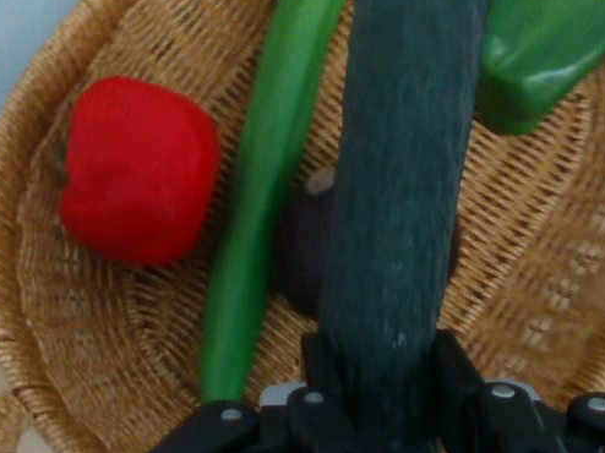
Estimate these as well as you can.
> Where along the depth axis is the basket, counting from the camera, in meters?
0.351m
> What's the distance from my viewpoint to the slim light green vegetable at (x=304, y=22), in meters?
0.357m
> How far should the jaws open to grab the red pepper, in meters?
0.066m
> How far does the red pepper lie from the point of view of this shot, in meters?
0.320m
